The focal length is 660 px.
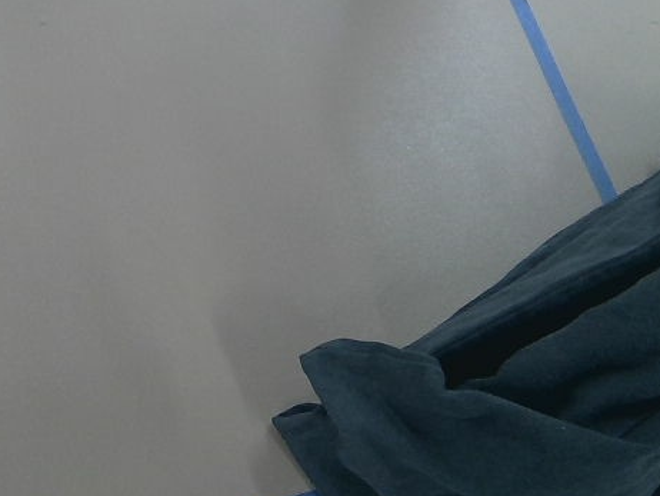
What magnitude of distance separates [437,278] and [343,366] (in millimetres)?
95

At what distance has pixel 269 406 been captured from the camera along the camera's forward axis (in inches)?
12.43

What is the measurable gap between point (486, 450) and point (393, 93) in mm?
206

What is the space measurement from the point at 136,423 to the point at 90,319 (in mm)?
56

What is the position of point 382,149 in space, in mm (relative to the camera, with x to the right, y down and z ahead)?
(29, -54, 366)

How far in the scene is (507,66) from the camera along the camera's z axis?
1.280ft

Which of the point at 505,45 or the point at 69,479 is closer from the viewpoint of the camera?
the point at 69,479

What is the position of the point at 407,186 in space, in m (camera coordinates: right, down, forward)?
(0.042, -0.033, 0.360)

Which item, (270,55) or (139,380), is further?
(270,55)

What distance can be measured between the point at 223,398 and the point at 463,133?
0.193 meters

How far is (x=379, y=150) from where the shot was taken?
365 millimetres

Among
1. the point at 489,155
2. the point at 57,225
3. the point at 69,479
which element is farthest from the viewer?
the point at 489,155

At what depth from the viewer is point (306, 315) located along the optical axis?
0.331 meters

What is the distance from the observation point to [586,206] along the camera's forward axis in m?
0.365

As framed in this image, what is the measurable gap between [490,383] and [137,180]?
202 mm

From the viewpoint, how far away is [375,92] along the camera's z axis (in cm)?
37.7

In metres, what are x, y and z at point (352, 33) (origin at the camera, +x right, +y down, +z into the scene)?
(0.013, -0.125, 0.388)

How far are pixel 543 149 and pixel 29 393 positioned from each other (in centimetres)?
29.5

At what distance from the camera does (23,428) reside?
0.990ft

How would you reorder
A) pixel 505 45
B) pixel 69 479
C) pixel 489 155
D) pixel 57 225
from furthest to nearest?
1. pixel 505 45
2. pixel 489 155
3. pixel 57 225
4. pixel 69 479

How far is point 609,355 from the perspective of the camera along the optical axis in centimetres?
26.4

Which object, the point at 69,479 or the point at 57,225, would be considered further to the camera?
the point at 57,225

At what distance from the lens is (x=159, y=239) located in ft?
1.105
